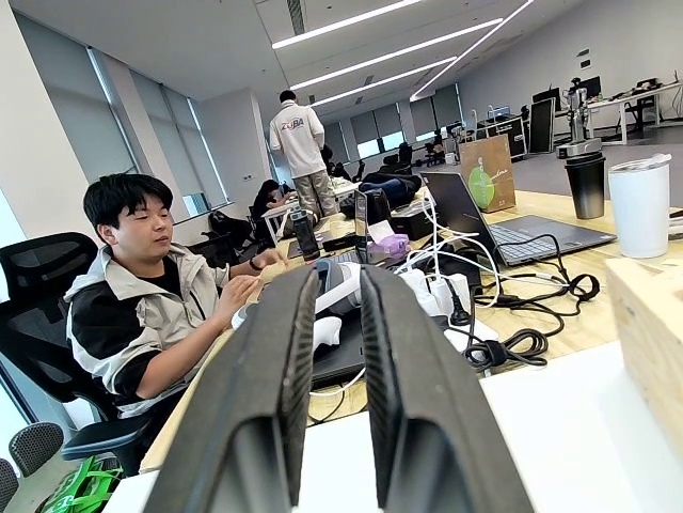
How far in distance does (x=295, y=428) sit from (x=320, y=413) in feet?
1.504

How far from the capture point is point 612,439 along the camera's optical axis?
0.314 meters

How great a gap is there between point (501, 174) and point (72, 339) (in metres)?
1.375

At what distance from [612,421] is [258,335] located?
422 millimetres

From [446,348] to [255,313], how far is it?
1.62 inches

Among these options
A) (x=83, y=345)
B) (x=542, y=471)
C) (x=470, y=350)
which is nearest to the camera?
(x=542, y=471)

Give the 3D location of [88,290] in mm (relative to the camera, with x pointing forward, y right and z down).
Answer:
(836, -647, 66)

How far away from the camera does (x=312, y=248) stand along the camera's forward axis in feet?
4.143

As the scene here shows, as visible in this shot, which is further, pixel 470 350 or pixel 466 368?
pixel 470 350

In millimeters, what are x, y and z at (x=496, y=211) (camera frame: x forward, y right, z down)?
(1196, 582, -199)

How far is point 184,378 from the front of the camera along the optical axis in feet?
2.769

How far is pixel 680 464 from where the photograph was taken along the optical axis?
10.70 inches

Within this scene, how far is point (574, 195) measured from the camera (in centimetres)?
86.1

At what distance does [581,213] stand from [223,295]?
97.3 centimetres

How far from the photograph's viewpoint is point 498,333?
530 millimetres

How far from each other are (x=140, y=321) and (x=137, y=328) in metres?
0.020

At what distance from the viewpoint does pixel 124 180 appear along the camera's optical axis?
2.731 ft

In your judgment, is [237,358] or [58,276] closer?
[237,358]

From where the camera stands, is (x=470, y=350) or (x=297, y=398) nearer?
(x=297, y=398)

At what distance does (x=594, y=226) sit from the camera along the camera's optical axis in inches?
31.27

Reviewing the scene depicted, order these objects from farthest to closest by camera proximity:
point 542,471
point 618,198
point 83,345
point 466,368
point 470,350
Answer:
point 83,345, point 618,198, point 470,350, point 542,471, point 466,368

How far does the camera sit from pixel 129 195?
2.698ft

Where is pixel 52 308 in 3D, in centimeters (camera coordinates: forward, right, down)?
(95.5, -84.7, 13.0)
